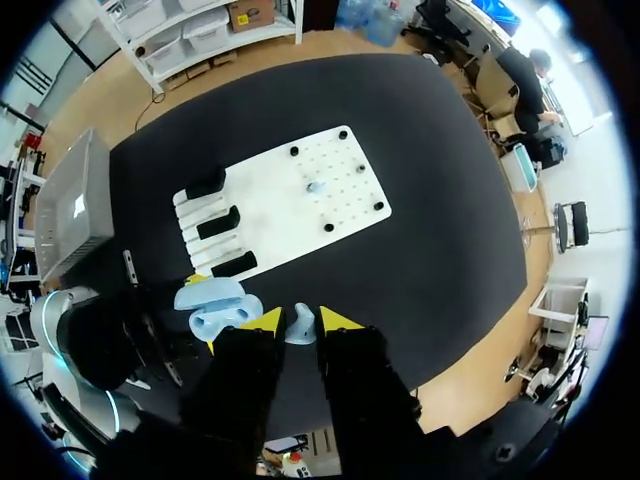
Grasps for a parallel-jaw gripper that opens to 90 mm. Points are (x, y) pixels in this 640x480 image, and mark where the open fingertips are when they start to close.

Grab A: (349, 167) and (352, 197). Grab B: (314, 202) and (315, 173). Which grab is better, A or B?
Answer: B

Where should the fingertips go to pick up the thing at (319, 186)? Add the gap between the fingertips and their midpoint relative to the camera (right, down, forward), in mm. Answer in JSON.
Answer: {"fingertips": [[312, 177], [317, 199]], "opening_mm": 32, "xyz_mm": [10, -62, 286]}

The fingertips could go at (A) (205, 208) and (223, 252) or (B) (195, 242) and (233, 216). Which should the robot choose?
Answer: A

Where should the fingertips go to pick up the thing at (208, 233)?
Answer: [[217, 211], [228, 240]]

